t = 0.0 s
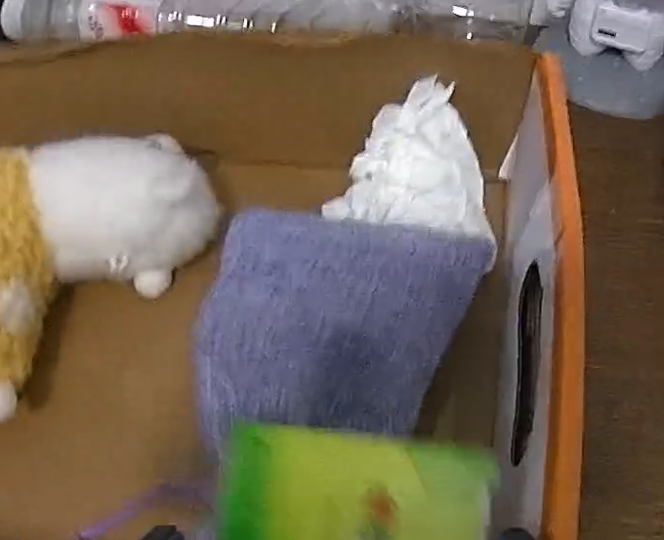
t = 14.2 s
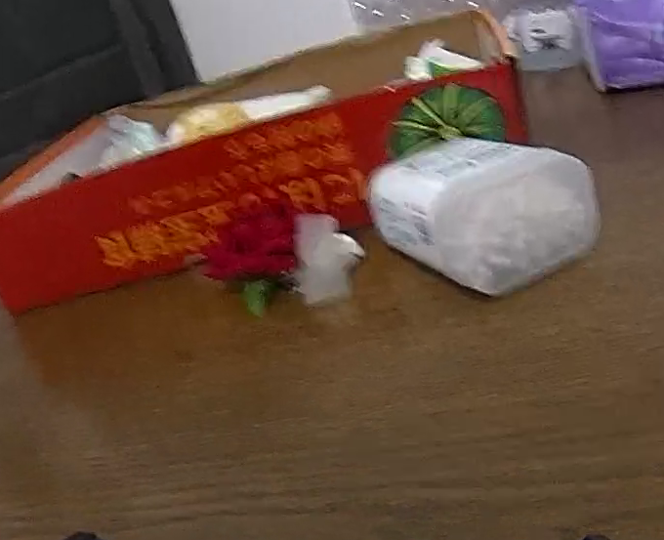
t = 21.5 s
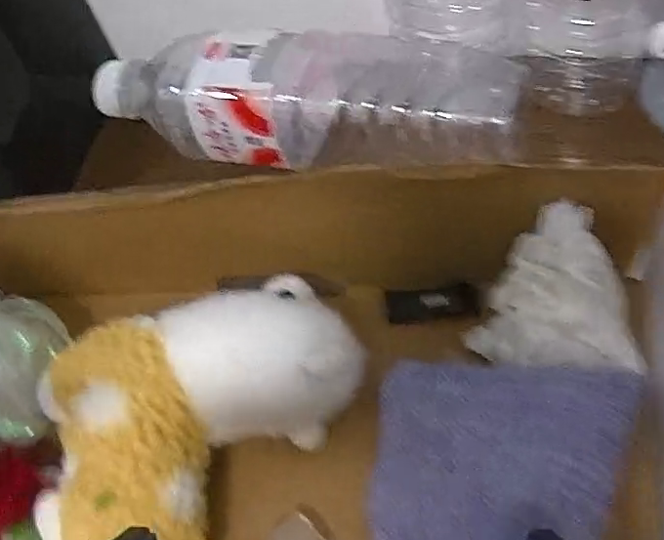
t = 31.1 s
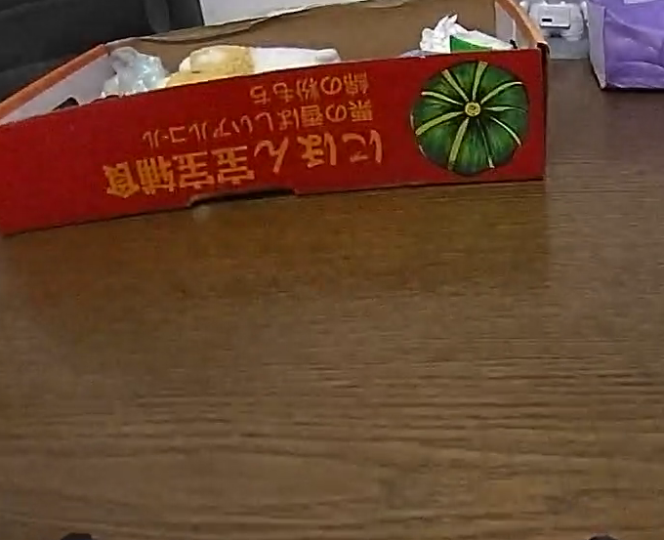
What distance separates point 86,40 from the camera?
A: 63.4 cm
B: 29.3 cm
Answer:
A: 63.4 cm
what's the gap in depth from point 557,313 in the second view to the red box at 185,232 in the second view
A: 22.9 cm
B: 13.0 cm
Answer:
B: 13.0 cm
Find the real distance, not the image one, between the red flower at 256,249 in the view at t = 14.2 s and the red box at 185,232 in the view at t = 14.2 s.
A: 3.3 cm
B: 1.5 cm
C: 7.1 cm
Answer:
C: 7.1 cm
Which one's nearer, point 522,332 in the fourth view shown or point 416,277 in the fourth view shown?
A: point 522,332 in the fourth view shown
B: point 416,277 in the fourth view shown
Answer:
A: point 522,332 in the fourth view shown
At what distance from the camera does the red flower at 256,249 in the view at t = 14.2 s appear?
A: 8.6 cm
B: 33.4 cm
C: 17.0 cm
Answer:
B: 33.4 cm
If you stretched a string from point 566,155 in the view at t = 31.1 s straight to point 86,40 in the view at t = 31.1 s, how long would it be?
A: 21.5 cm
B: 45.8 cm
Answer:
B: 45.8 cm
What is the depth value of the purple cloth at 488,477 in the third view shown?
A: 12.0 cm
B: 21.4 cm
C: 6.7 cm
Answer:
B: 21.4 cm
